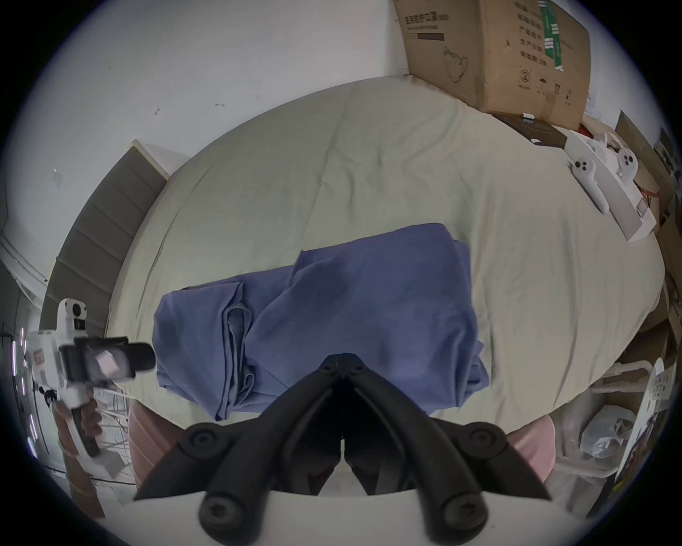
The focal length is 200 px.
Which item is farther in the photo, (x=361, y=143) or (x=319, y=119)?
(x=319, y=119)

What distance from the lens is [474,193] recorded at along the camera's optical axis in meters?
0.221

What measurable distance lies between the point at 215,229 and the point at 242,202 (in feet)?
0.244

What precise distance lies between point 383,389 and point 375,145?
1.238 ft

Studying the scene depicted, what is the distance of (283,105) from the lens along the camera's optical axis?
689mm

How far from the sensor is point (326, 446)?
68 millimetres

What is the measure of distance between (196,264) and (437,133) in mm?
519

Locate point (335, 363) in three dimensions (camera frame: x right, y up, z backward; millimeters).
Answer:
(-2, -44, -91)

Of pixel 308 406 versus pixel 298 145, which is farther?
pixel 298 145

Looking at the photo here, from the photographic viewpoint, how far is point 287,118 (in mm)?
543

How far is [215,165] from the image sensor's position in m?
0.541

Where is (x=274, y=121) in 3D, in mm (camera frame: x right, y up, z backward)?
(-244, 558, -578)

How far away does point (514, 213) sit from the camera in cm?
19.1

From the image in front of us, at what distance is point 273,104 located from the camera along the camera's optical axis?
71.8 cm

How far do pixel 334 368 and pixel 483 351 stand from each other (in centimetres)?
14.9

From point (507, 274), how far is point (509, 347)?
0.251 ft

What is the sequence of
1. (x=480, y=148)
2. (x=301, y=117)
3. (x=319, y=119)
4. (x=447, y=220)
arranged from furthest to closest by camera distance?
(x=301, y=117) > (x=319, y=119) > (x=480, y=148) > (x=447, y=220)

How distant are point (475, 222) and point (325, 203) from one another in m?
0.201

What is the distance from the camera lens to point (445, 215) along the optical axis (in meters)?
0.218

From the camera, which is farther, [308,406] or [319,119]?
[319,119]

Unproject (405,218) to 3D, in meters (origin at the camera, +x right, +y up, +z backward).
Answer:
(0.078, 0.066, -0.231)

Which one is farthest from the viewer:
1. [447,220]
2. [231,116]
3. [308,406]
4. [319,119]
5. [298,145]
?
[231,116]

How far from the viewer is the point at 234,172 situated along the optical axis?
43.8 centimetres
